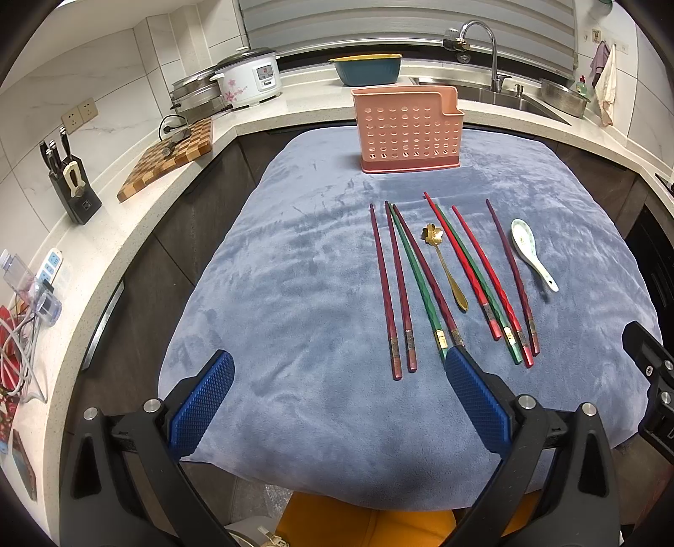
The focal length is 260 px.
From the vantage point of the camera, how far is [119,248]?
34.2cm

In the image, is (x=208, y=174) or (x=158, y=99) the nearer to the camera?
(x=208, y=174)

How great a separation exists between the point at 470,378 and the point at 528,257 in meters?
0.26

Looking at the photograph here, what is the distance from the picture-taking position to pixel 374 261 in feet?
0.97

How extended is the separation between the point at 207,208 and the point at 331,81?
2.676 ft

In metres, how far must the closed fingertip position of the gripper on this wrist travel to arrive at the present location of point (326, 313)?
0.13

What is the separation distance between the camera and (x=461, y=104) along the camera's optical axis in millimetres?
551

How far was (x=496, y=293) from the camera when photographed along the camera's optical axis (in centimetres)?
24.7

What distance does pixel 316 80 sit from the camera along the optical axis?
0.98m

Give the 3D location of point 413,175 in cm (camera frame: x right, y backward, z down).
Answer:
(13.0, -40.8, -16.7)

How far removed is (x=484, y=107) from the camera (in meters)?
0.54

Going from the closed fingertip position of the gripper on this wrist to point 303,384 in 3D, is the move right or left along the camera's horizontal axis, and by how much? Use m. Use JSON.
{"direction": "left", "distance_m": 0.031}

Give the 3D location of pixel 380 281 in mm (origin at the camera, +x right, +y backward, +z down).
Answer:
(46, -279, 9)

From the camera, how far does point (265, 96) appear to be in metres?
0.79

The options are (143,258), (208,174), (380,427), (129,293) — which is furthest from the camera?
(208,174)

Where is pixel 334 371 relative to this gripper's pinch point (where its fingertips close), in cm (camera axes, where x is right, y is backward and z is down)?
(-0.2, -9.5, 5.5)

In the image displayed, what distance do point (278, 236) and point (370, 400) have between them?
24.2 cm

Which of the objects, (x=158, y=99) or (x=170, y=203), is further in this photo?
(x=158, y=99)

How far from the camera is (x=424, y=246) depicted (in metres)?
0.30

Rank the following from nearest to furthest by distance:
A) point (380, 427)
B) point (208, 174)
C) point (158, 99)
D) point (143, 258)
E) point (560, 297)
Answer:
point (380, 427)
point (560, 297)
point (143, 258)
point (208, 174)
point (158, 99)

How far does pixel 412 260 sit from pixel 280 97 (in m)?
0.90

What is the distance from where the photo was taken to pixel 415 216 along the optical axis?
0.34 metres

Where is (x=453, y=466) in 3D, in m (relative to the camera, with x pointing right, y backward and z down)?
(0.095, -0.151, 0.158)

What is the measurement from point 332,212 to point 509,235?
0.827 feet

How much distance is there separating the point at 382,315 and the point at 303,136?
560 millimetres

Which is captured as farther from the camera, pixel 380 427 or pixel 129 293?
pixel 129 293

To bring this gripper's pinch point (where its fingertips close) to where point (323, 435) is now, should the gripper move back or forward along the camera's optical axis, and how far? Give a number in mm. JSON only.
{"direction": "forward", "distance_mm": 58}
